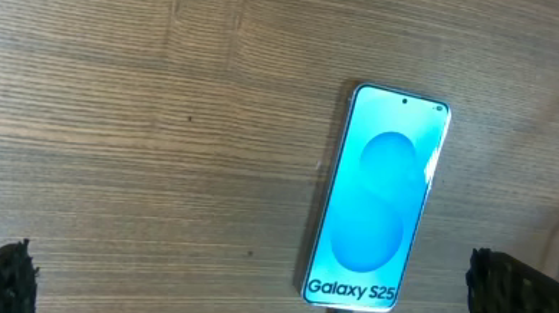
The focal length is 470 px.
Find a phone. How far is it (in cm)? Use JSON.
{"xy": [395, 128], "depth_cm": 29.5}
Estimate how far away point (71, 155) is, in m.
0.254
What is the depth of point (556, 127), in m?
0.342
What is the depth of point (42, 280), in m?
0.260
